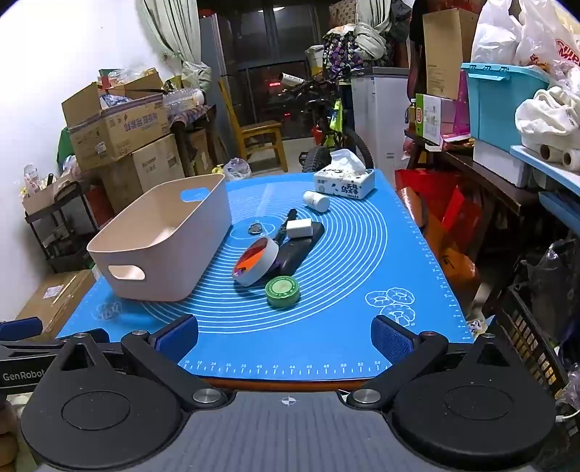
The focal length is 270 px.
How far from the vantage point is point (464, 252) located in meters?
0.877

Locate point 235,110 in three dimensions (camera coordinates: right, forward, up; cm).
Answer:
(-59.4, 268.8, 163.4)

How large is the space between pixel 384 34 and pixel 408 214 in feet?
6.257

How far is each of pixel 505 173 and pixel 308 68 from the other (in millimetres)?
2774

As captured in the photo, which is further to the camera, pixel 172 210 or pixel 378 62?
pixel 378 62

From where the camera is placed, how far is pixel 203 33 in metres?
1.732

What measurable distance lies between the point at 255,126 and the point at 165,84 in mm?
848

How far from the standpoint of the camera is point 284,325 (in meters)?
0.349

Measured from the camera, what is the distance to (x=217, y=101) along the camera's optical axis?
1.997 meters

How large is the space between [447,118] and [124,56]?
7.476ft

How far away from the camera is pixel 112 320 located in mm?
392

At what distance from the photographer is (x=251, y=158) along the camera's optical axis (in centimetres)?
275.0

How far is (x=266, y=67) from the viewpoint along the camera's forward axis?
105.22 inches

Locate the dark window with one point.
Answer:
[275,86]

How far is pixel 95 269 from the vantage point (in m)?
1.079

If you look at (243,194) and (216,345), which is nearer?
(216,345)

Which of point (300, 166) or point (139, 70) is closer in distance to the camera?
point (139, 70)

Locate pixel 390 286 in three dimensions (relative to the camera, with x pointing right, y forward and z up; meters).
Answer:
(0.149, 0.379, -0.044)

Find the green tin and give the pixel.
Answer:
(283,290)
